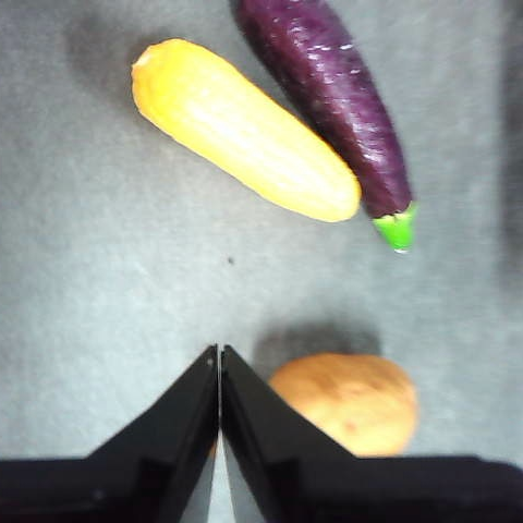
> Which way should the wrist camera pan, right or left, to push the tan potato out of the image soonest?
left
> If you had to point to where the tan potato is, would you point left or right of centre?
right
